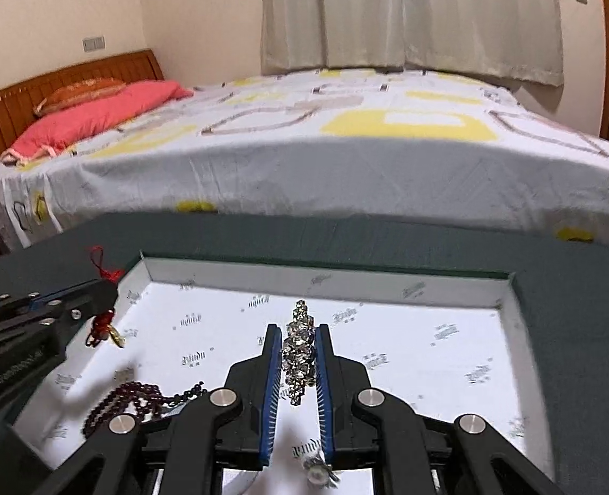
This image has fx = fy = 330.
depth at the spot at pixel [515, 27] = 110.9 cm.
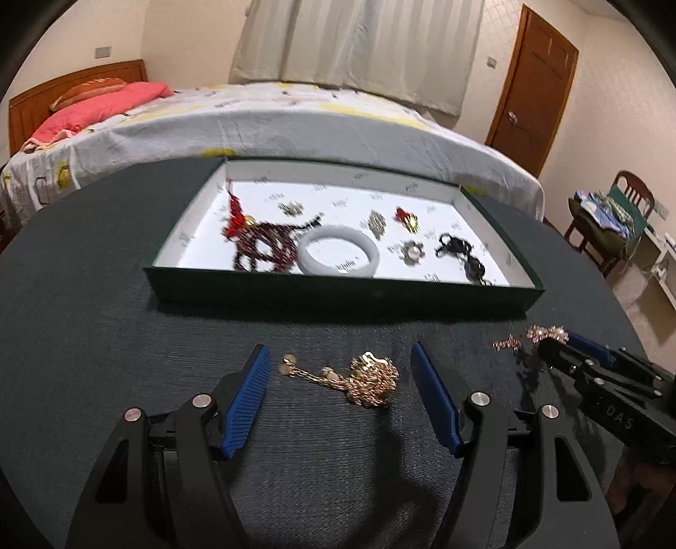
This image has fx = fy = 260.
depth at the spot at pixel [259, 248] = 20.6 cm.
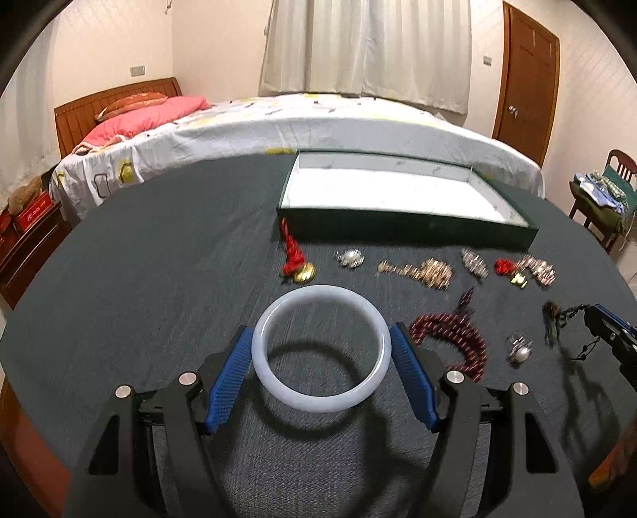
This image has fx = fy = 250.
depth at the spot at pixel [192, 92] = 151.8 cm.
